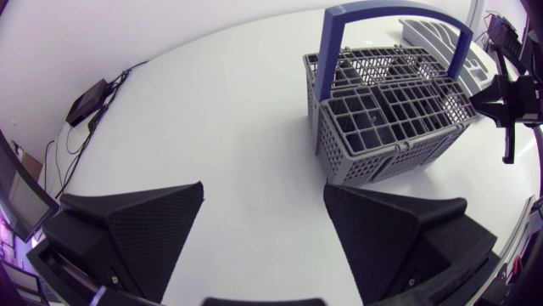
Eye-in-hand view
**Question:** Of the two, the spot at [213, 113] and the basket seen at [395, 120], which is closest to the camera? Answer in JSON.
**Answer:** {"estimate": "basket seen at [395, 120]"}

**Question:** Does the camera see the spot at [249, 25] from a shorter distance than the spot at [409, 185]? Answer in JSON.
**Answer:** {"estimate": false}

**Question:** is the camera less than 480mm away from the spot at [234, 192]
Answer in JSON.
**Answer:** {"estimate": true}

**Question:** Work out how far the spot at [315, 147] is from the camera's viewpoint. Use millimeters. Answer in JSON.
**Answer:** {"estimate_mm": 263}

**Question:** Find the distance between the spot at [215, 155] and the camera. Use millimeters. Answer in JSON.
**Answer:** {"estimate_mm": 311}

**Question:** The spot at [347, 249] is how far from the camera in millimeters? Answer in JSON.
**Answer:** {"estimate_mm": 76}

